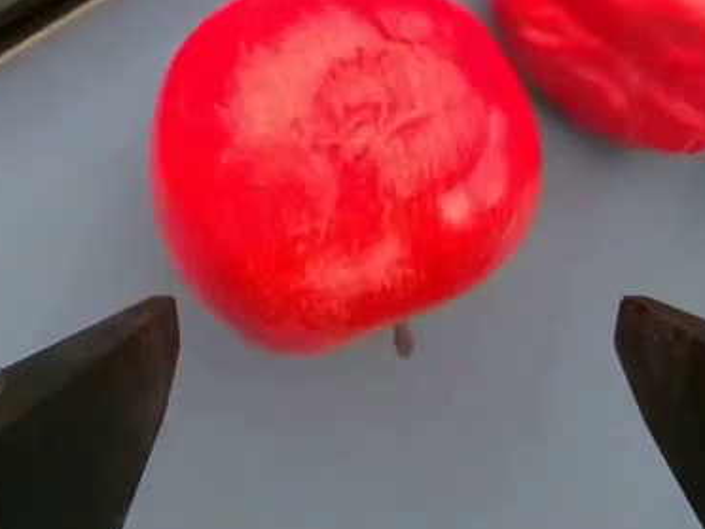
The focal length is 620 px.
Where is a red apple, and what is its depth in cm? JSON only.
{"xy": [345, 150], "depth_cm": 10.3}
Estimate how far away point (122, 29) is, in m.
0.164
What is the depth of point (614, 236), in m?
0.193
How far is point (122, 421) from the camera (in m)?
0.085
